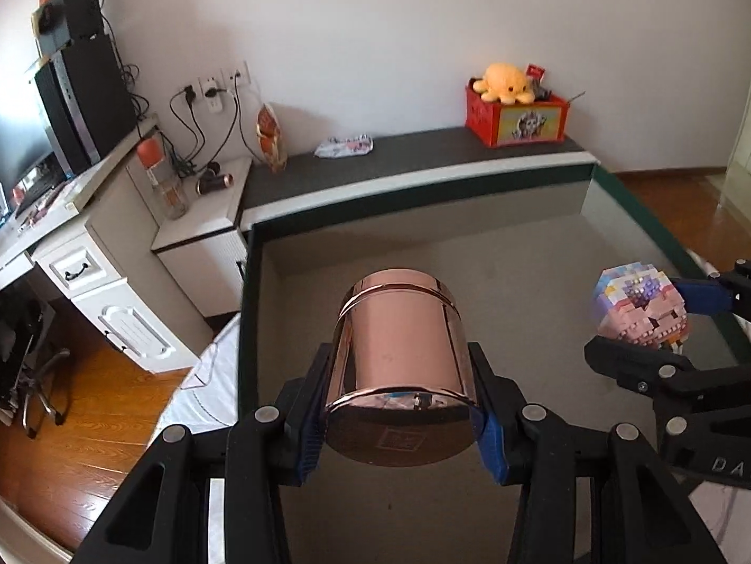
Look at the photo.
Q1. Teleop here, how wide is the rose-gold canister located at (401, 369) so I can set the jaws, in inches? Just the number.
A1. 1.6

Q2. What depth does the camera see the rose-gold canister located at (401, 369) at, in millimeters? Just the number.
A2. 80

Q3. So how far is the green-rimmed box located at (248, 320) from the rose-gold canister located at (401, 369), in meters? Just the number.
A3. 0.111

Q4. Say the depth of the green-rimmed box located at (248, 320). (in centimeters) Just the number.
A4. 15.8

